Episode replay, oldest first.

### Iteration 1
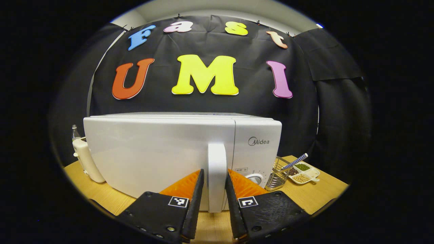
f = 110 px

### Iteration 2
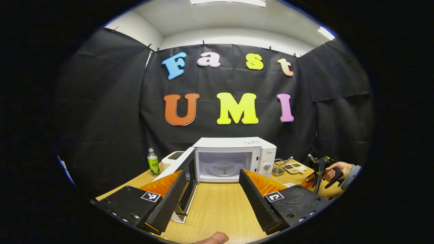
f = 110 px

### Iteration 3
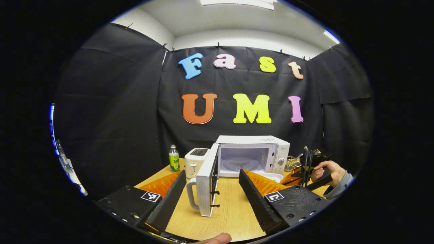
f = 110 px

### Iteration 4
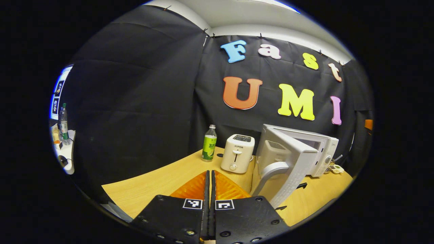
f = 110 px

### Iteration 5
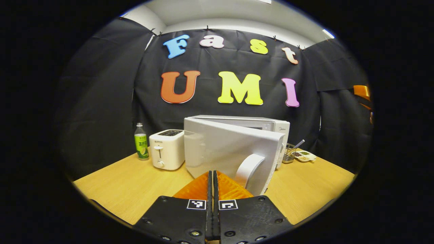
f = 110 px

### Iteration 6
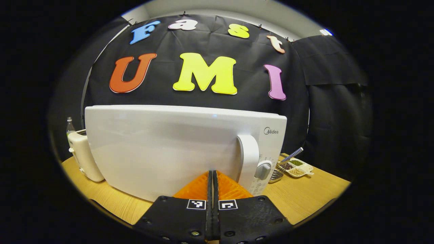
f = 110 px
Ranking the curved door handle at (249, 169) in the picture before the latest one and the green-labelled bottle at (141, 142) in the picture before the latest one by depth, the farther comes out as the green-labelled bottle.
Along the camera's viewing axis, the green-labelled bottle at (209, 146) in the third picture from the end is 49.3 centimetres out.
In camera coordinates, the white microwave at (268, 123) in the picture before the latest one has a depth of 36.6 centimetres.
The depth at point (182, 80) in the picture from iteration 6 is 51.0 centimetres.
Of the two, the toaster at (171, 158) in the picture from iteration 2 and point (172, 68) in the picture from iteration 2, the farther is point (172, 68) in the picture from iteration 2.
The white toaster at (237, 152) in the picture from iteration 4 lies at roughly 40.1 centimetres from the camera.
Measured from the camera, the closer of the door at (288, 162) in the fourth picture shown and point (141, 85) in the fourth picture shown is the door at (288, 162) in the fourth picture shown.
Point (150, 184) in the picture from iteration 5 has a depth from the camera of 25.8 centimetres.
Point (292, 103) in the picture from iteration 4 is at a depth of 67.9 centimetres.
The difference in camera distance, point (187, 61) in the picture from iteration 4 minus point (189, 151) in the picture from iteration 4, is -17.9 centimetres.
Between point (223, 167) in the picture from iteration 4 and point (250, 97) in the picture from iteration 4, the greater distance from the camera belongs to point (250, 97) in the picture from iteration 4.
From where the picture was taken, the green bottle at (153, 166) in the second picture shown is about 48.6 centimetres away.
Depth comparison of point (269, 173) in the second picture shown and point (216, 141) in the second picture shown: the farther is point (216, 141) in the second picture shown.
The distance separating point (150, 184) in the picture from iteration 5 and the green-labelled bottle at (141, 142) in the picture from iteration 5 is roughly 23.5 centimetres.
